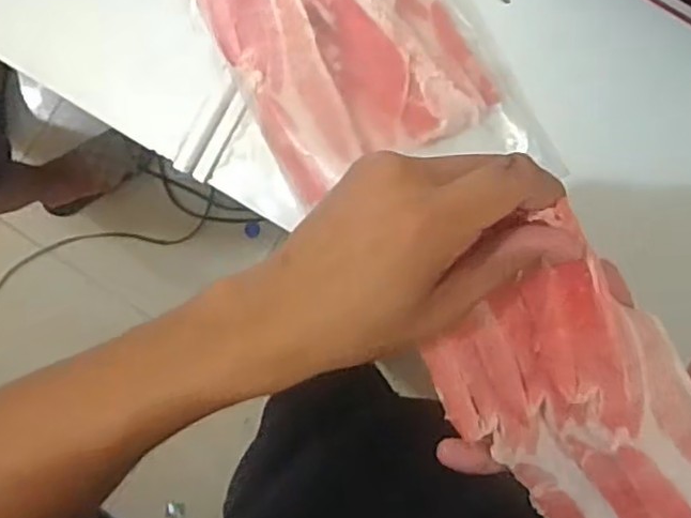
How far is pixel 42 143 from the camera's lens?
1.618 m

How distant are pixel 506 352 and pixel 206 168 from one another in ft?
1.011

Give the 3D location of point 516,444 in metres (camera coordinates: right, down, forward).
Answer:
(0.088, 0.092, 0.353)

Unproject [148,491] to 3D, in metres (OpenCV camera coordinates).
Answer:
(-0.401, 0.484, 1.622)

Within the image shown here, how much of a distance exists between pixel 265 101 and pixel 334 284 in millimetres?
257

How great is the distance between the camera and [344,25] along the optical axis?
49.8 centimetres

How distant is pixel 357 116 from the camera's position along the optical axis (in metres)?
0.513

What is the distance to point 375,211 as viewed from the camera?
27.7cm

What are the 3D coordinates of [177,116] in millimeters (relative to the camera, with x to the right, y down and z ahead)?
(-125, -113, 554)

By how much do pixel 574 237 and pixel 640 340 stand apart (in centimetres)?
6.5

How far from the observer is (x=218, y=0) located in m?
0.507

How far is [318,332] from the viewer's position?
29.5 centimetres

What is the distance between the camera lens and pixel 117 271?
1.672m

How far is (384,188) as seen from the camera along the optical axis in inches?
10.89

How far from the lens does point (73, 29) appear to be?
0.574 meters
